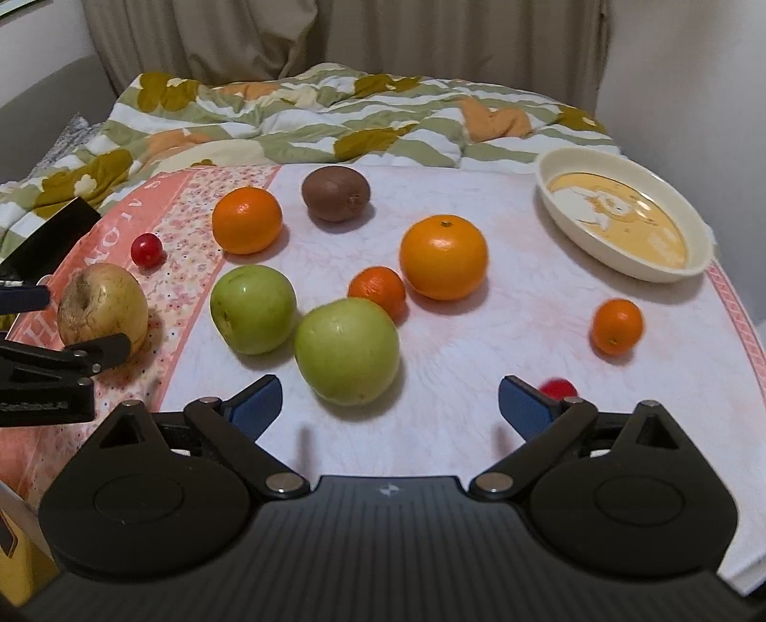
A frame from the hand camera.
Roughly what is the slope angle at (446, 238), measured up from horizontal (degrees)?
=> 17 deg.
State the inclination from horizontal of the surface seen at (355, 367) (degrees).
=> 43 deg.
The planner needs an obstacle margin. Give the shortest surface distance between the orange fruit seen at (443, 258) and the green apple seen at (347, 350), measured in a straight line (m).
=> 0.044 metres.
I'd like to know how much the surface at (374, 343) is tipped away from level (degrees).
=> 34 deg.
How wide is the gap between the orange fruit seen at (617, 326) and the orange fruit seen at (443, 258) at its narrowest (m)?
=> 0.076 metres.
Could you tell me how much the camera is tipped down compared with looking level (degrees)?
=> 53 deg.
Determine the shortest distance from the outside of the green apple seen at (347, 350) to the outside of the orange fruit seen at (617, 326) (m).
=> 0.127 metres.
